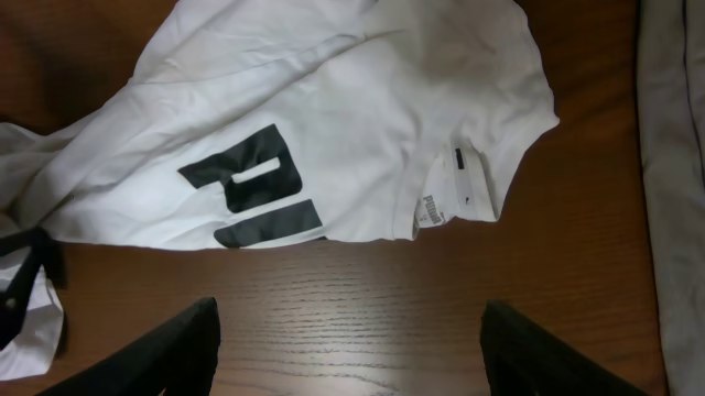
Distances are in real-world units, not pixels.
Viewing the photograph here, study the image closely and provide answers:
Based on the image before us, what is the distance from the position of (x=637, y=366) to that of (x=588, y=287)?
66 mm

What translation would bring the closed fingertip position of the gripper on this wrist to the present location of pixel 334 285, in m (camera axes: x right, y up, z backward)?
(-0.011, -0.035, -0.185)

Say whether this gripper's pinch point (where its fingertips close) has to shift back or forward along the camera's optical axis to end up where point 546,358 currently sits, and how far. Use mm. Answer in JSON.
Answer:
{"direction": "back", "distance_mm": 30}

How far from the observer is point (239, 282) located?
29.1 centimetres

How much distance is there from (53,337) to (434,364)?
0.33 metres

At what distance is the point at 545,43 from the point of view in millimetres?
243

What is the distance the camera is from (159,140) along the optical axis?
0.26 m

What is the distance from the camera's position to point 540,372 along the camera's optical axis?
67 mm

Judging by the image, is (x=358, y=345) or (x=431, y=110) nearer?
(x=431, y=110)

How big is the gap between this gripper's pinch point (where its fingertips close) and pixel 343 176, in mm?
157

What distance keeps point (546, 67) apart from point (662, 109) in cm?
7.5

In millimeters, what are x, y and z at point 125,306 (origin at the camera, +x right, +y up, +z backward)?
(-195, -96, -309)

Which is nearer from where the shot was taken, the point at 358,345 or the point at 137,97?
the point at 137,97

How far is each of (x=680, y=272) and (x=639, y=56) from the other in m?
0.14

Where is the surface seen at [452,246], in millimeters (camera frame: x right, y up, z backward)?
(76, -37, -264)

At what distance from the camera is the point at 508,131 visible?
234 mm

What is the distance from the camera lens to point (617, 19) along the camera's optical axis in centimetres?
23.5

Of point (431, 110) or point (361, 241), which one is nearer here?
point (431, 110)

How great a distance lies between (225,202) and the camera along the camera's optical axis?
264mm

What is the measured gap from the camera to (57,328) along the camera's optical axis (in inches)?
12.30

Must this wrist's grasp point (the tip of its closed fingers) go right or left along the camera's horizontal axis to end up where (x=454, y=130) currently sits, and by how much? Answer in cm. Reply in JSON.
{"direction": "right", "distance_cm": 6.9}

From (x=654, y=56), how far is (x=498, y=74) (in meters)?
0.10

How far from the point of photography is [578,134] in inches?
9.62

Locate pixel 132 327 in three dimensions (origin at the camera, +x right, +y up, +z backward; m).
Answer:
(-0.189, -0.114, -0.310)

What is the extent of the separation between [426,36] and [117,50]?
247 millimetres
